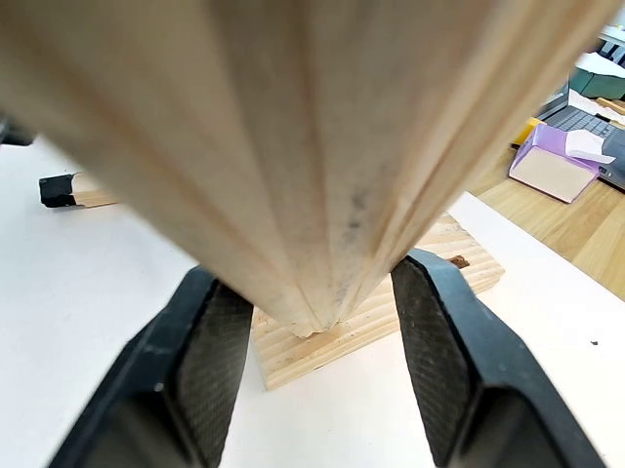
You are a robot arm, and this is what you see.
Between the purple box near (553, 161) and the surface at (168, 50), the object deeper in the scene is the purple box near (553, 161).
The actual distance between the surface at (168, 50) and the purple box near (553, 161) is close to 498 millimeters.
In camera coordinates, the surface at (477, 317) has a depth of 61 millimeters.
